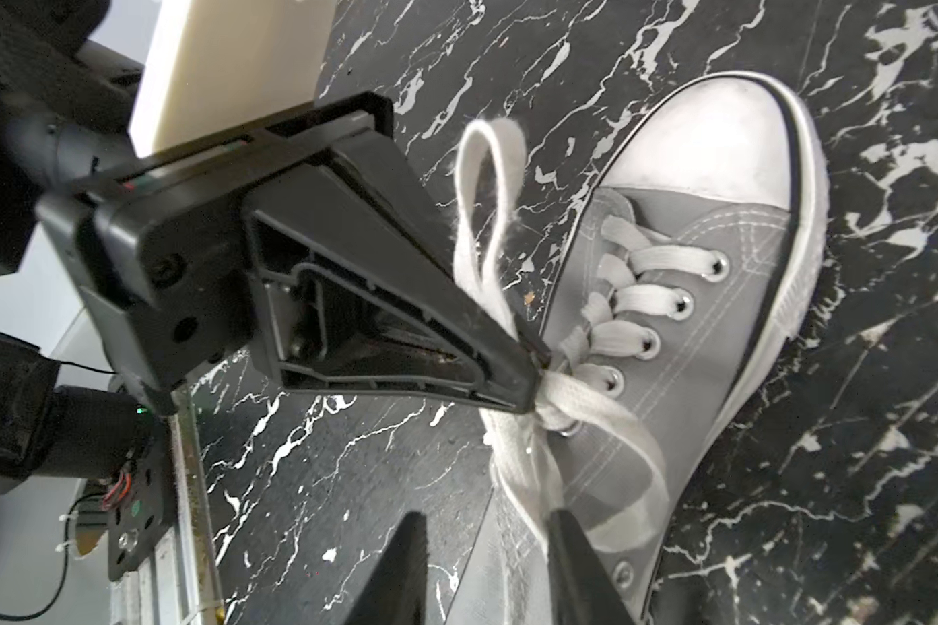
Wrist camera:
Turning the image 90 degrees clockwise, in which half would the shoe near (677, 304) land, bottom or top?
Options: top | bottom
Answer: bottom
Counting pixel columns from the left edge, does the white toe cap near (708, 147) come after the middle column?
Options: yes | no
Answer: yes
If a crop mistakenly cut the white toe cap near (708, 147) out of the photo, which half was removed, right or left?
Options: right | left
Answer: right
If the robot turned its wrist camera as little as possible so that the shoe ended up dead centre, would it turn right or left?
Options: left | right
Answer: right
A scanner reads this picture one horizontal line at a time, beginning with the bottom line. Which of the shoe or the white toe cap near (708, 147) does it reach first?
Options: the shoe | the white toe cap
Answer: the shoe
